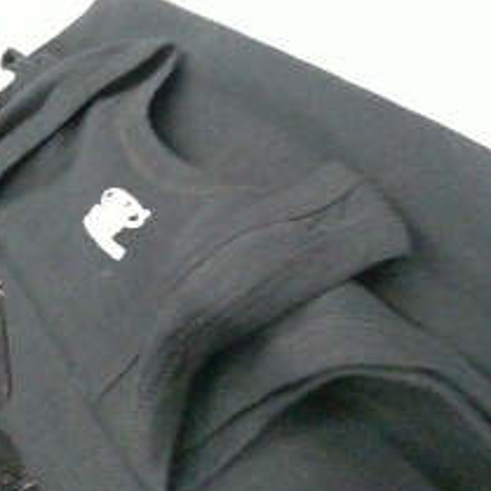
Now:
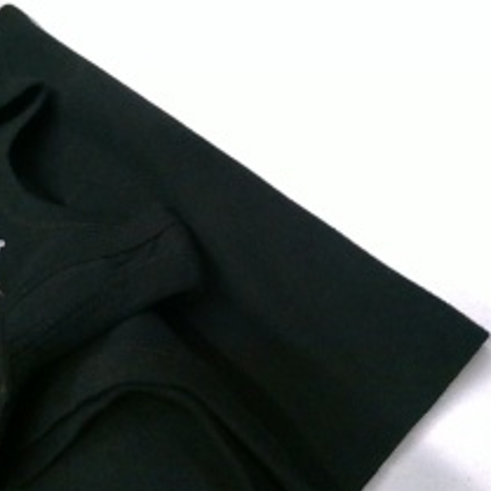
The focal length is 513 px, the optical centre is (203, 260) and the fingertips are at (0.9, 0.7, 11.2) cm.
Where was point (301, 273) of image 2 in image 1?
out of view
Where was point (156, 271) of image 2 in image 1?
[357, 234]
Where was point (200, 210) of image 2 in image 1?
[384, 169]
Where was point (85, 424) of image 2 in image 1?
[277, 415]
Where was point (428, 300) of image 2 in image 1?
out of view
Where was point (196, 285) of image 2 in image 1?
[407, 250]
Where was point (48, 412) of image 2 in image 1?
[222, 403]
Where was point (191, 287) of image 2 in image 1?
[402, 253]
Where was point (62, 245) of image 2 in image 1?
[224, 211]
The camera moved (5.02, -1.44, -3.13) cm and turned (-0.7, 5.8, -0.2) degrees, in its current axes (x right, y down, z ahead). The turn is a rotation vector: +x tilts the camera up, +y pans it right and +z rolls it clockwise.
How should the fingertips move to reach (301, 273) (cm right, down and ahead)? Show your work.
Same point in image 1: out of view, so can't triangulate
Estimated depth ≈ 20.5 cm
Right of the camera = (x - centre x) × depth / focal length = (301 - 203) × 20.5 / 513 = 3.9 cm
Down from the camera = (y - centre y) × depth / focal length = (273 - 260) × 20.5 / 513 = 0.5 cm
Offset = (right, down, depth) - fingertips = (3.9, 0.5, 20.5) - (0.9, 0.7, 11.2) = (3.0, -0.2, 9.3) cm
Would the fingertips close on that exact spot? no
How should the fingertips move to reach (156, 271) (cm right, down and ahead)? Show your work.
Same point in image 1: (357, 234)
Lens distortion: small
Corrected for the turn = (357, 234) rotated by (0.7, -5.8, 0.2) degrees = (302, 229)
Shift in x = 302 - 156 = 146 px
Pixels from centre = 302 - 203 = 99 px
Depth = (focal length × move right - pixels from centre × move ahead) / shift = (513 × 5.02 - 99 × (-3.13)) / 146 = (2575.26 - (-309.87)) / 146 = 2885.13 / 146 = 19.8 cm
Right of the camera = (x - centre x) × depth / focal length = (156 - 203) × 19.8 / 513 = -1.8 cm
Down from the camera = (y - centre y) × depth / focal length = (271 - 260) × 19.8 / 513 = 0.4 cm
Offset = (right, down, depth) - fingertips = (-1.8, 0.4, 19.8) - (0.9, 0.7, 11.2) = (-2.7, -0.3, 8.6) cm
Would the fingertips close on that exact spot? no
